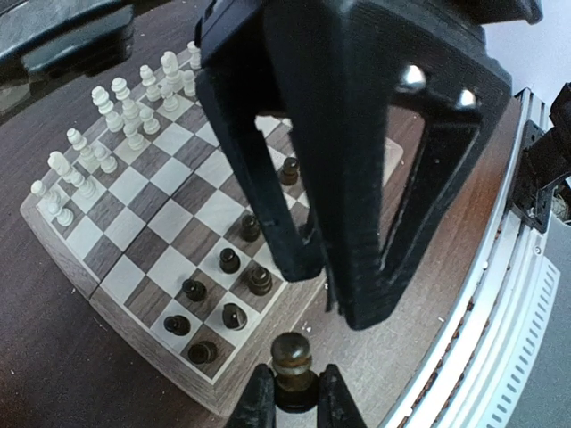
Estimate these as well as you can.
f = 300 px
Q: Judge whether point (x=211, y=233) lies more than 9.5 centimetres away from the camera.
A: Yes.
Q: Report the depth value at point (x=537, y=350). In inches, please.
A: ~9.1 inches.
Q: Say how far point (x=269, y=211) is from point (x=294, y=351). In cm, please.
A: ~4.4 centimetres.
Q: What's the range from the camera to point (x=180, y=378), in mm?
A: ~187 millimetres.
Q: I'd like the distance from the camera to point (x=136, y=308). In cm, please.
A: ~20.2 centimetres.
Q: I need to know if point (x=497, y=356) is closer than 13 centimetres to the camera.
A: No.
